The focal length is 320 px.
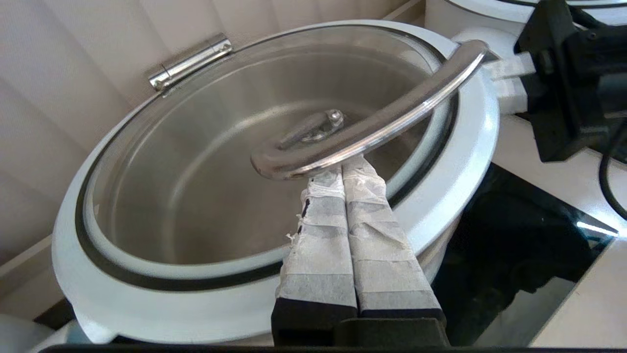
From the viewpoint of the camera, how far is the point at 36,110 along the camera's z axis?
1.117 ft

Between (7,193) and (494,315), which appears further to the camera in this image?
(7,193)

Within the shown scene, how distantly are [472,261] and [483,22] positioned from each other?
269 millimetres

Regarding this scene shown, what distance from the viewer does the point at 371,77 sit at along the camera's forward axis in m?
0.331

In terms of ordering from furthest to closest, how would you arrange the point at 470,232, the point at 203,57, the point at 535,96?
the point at 203,57 → the point at 470,232 → the point at 535,96

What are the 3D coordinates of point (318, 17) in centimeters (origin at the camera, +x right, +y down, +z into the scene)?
(0.6, -25.7, 49.5)

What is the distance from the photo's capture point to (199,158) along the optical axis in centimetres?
38.3

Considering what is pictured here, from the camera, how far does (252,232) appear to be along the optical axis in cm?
36.0

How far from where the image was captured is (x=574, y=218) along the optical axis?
316 millimetres

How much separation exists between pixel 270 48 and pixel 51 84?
240 millimetres

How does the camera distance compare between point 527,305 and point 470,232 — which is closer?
point 527,305

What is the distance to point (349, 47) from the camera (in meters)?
0.340

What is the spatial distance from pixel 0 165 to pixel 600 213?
0.629m

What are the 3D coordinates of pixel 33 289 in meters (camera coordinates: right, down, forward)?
(-0.343, 0.131, 0.384)

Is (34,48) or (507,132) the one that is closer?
(34,48)

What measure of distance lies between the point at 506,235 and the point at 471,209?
1.65 inches

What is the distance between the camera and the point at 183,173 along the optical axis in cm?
36.7

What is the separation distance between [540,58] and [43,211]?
21.30 inches

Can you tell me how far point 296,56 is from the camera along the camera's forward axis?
1.218ft

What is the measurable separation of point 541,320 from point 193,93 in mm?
412

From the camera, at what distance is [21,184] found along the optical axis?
364 millimetres

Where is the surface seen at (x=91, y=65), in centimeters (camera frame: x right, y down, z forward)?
(-25.0, -13.0, 35.3)

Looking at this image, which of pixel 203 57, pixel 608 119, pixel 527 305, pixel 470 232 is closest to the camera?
pixel 608 119
